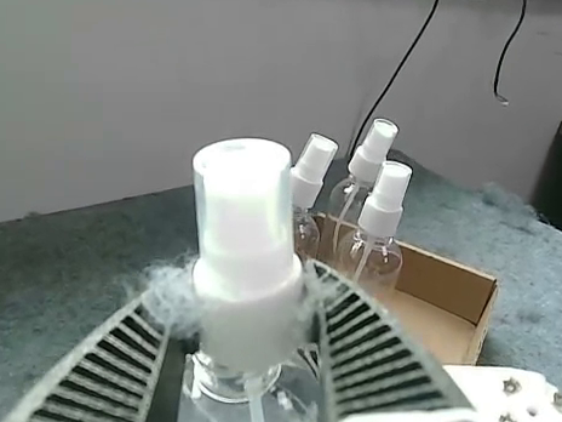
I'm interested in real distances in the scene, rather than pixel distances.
Q: I'm wondering how far the spot at (554,182) is from the spot at (96,260).
A: 115.8 cm
Q: Is the spot at (96,260) nearer than 20 cm to the camera or not? True or false?
A: false
Q: I need to know: is the spot at (510,175) over 59 cm from the camera? True or false?
A: true
Q: How far is the spot at (284,349) from where the picture was taken?
A: 11.4 cm
